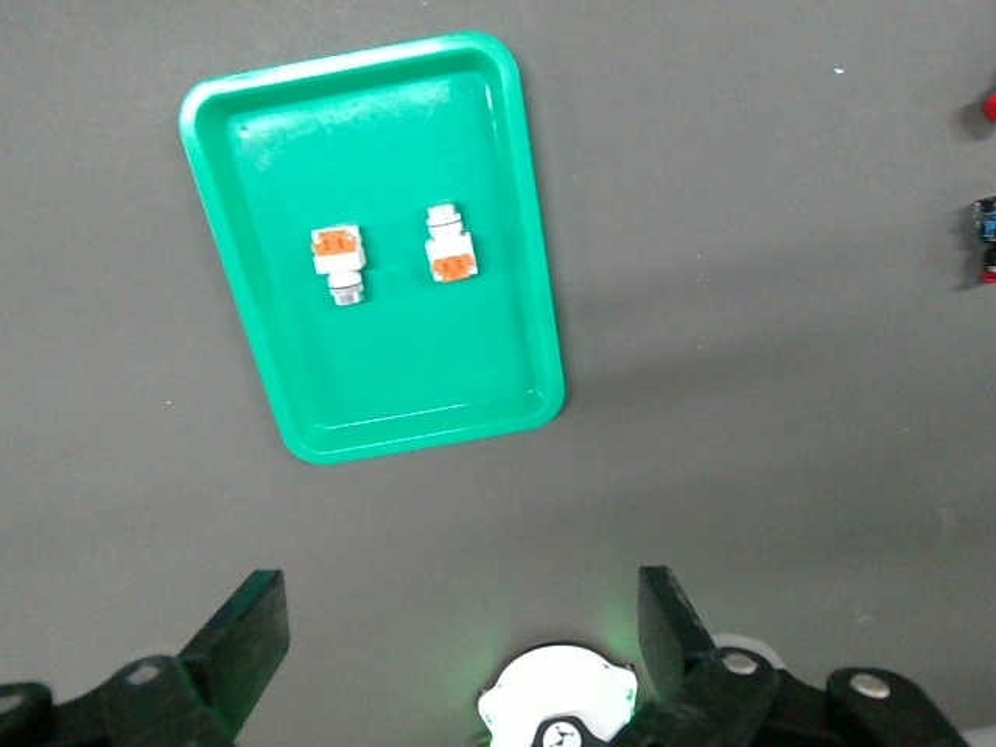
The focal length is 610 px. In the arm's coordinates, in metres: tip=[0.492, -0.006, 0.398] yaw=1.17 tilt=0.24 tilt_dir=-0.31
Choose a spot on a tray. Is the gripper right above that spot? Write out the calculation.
Tray: at (368, 139)
Spot straight below the gripper: (479, 304)
Gap right in the image ≈ -0.087 m
Gap up in the image ≈ 0.141 m
Image right, in the arm's axes = (cos(yaw), sin(yaw)) = (cos(1.17), sin(1.17)) = (0.390, 0.921)
Image up, in the arm's axes = (-sin(yaw), cos(yaw)) = (-0.921, 0.390)
Move = gap right × image right + gap up × image up = -0.087 × (0.390, 0.921) + 0.141 × (-0.921, 0.390) = (-0.164, -0.025) m
New position = tip + move = (0.492, -0.006) + (-0.164, -0.025) = (0.328, -0.031) m
Distance to move = √((-0.164)² + (-0.025)²) = 0.166 m
Lined up (within 0.02 m)? 0.166 ≥ 0.02, so no
